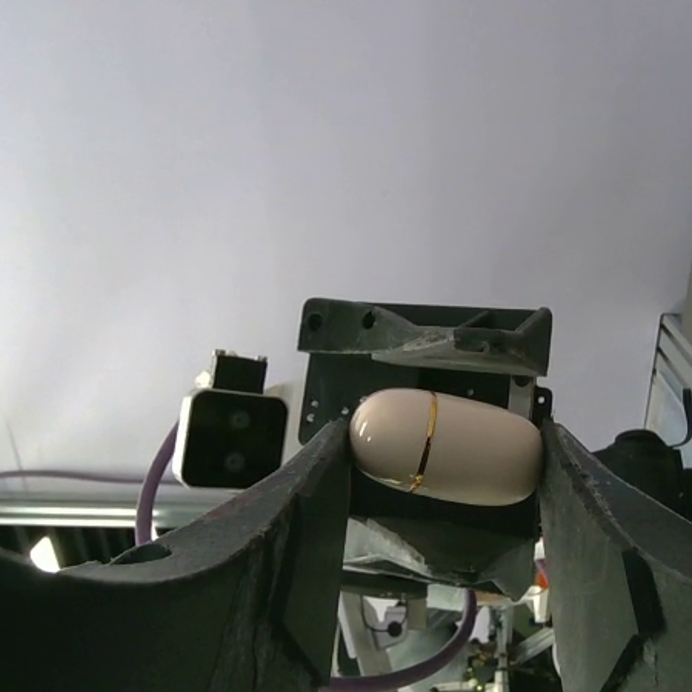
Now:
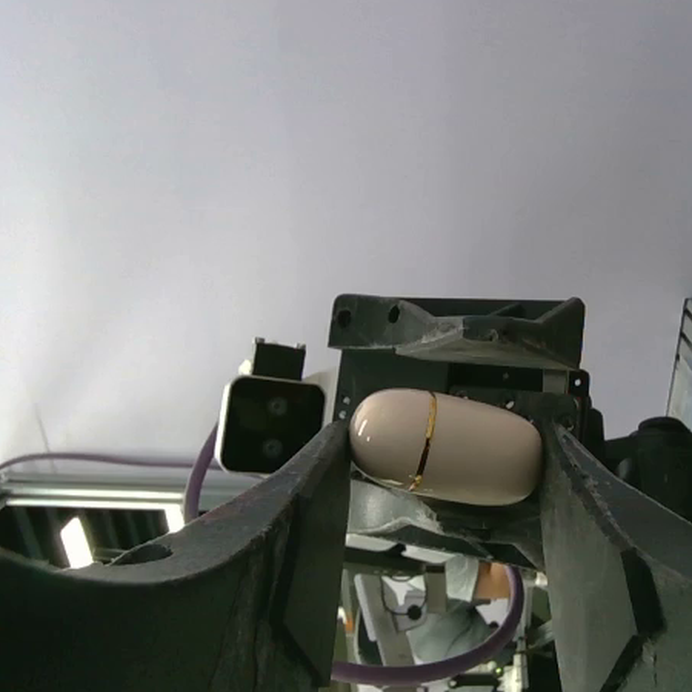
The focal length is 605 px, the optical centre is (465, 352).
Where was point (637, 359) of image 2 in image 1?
[614, 373]
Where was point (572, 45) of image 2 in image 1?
[549, 66]
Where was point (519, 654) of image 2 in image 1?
[500, 671]
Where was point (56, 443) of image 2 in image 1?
[28, 460]
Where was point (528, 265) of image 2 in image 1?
[506, 280]
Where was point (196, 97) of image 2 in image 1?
[176, 113]
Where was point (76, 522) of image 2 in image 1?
[46, 541]
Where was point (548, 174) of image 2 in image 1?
[526, 192]
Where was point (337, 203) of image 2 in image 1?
[317, 219]
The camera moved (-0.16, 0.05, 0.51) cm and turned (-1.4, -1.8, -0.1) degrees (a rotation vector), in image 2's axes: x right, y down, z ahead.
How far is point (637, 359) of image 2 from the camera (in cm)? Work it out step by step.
Match in image 1: (614, 373)
Lens distortion: small
With the camera's turn undone = (614, 373) rotated by (1.4, 1.8, 0.1) degrees = (634, 359)
Parallax in x = 634 - 637 = -3 px, too small to triangulate
Depth ≈ 73.6 cm
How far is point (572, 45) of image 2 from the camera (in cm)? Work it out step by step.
Match in image 1: (549, 66)
Lens distortion: small
With the camera's turn undone = (549, 66) rotated by (1.4, 1.8, 0.1) degrees = (570, 46)
Parallax in x = 570 - 572 = -2 px, too small to triangulate
Depth ≈ 59.2 cm
